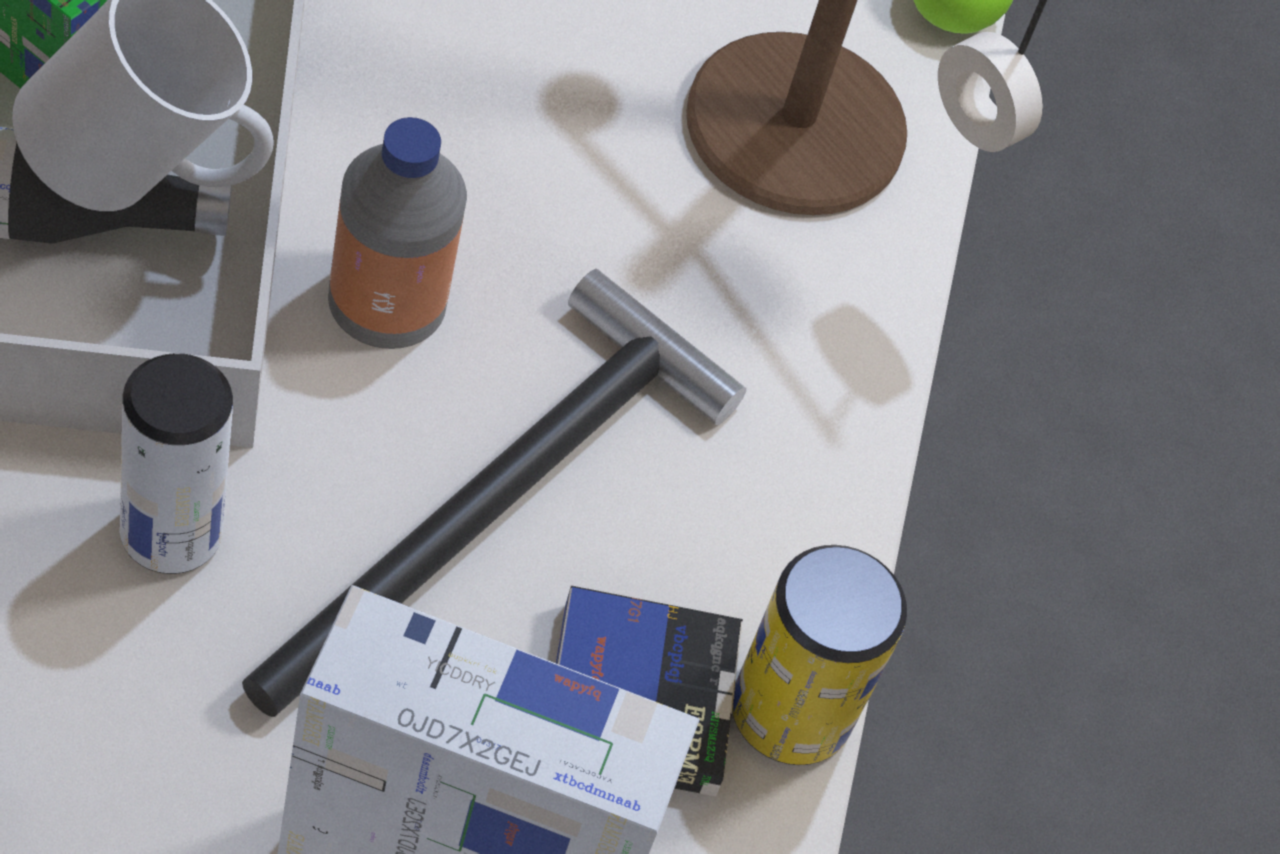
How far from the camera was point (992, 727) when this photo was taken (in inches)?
89.42

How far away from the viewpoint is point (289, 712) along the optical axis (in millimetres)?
1416

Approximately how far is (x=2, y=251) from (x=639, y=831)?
1.861 ft

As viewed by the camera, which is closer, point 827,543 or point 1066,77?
point 827,543

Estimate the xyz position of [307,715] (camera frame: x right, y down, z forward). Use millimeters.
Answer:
(-143, 124, 1195)

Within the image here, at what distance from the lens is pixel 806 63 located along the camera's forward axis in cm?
162.0

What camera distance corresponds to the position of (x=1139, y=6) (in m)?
2.741

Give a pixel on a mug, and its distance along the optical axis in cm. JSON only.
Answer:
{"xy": [123, 124], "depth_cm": 142.7}

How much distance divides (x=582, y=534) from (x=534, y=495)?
3.4 cm

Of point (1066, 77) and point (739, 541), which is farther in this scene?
point (1066, 77)

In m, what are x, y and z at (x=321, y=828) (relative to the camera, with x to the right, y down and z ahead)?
(-0.146, 0.184, 1.280)

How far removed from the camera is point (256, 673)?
1399 mm

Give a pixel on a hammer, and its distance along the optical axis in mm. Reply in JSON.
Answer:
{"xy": [520, 466], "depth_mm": 1489}

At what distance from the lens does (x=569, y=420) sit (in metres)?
1.510

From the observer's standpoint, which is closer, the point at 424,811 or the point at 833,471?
the point at 424,811

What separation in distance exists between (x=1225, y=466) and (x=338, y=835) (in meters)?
1.353

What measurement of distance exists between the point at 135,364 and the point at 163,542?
94 millimetres

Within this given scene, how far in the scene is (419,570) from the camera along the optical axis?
1448 millimetres

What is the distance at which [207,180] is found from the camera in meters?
1.508
